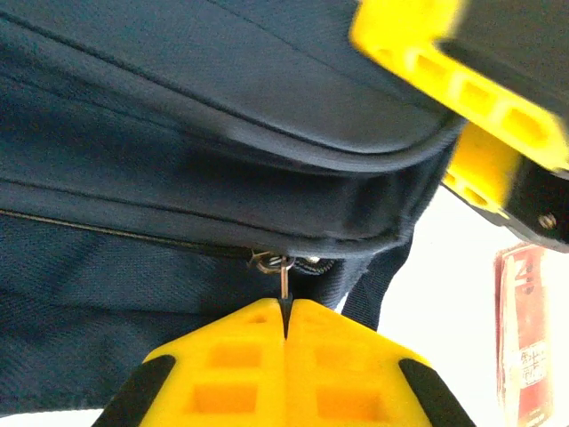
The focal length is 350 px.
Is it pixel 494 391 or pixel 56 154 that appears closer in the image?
pixel 56 154

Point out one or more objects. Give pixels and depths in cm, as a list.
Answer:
- backpack [178,133]: 8.2 cm

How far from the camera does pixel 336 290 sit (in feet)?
0.331

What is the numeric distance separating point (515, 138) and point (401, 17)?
0.035 metres

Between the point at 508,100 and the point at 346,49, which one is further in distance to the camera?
the point at 346,49

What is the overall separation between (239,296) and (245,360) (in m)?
0.025

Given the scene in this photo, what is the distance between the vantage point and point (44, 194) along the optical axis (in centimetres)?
7.5

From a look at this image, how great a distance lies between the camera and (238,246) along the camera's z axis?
3.54 inches

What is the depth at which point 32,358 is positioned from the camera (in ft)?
0.259

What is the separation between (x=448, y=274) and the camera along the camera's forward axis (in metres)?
0.257

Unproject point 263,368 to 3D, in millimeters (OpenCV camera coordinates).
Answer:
(-3, 28, 61)

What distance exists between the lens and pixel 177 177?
0.267 ft

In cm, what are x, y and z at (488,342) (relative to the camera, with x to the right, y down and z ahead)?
(16.8, 10.7, 28.3)

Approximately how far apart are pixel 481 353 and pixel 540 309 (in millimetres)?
83

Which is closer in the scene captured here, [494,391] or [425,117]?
[425,117]

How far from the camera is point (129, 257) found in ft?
0.284

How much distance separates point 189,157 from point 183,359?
4.5 cm

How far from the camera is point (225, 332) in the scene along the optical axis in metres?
0.073
